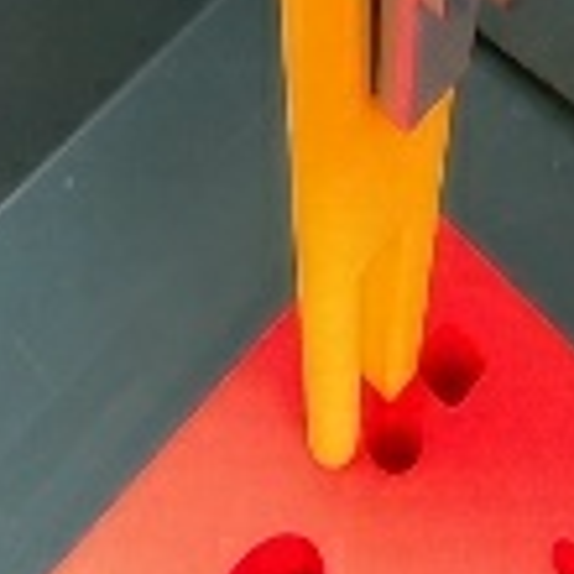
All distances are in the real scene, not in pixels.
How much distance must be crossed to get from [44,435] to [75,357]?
25 mm

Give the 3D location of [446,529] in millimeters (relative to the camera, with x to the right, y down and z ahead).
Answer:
(46, 51, 234)

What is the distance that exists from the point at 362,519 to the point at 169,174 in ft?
0.532

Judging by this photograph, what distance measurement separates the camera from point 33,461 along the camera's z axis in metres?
0.304

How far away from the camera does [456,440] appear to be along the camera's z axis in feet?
0.804

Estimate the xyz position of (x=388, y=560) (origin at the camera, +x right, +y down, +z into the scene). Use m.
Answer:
(0.029, 0.057, 0.232)

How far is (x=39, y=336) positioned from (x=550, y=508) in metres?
0.198

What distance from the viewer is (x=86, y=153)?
36.2 centimetres

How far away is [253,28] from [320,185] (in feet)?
0.823

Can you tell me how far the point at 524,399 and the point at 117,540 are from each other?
0.125m

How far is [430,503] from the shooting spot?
0.238 metres

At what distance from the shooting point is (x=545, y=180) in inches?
13.37

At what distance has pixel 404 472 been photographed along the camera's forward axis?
259 millimetres

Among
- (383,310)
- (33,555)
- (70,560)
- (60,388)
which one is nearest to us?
(383,310)

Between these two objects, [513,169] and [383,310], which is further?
[513,169]

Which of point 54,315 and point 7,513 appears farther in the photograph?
point 54,315

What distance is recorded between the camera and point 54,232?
34.5 centimetres

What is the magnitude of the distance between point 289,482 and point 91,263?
0.134 m

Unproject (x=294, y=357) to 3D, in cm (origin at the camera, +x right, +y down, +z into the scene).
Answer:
(0.3, 1.6, 26.0)

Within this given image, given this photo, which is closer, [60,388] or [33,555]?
[33,555]

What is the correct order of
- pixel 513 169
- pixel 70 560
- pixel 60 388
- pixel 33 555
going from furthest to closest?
pixel 513 169, pixel 60 388, pixel 33 555, pixel 70 560

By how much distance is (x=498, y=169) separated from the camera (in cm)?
34.4

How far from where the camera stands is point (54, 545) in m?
0.291
